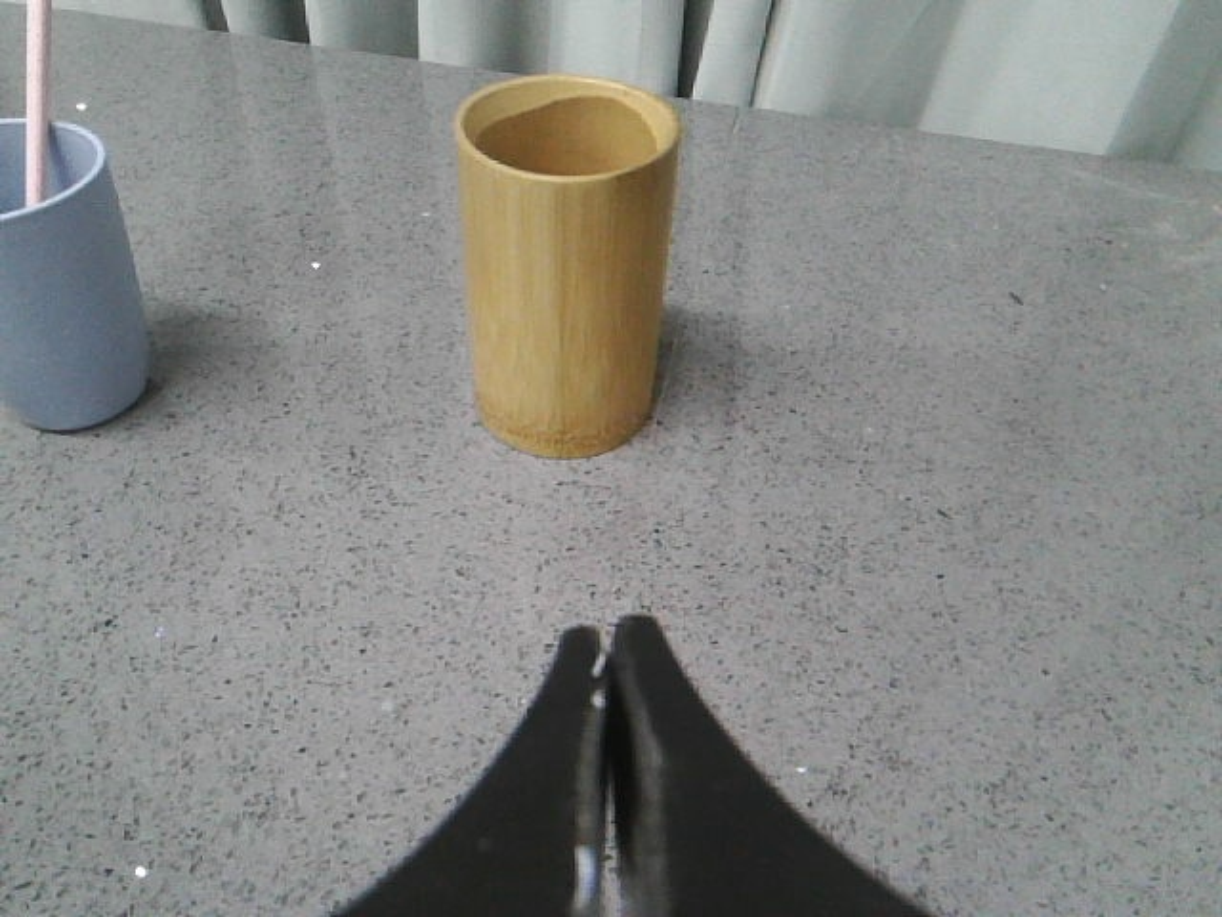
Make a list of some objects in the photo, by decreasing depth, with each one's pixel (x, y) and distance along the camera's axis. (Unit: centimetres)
blue-gray cup: [75, 342], 35.5 cm
pink straw: [39, 136], 35.2 cm
wooden cup: [568, 182], 30.2 cm

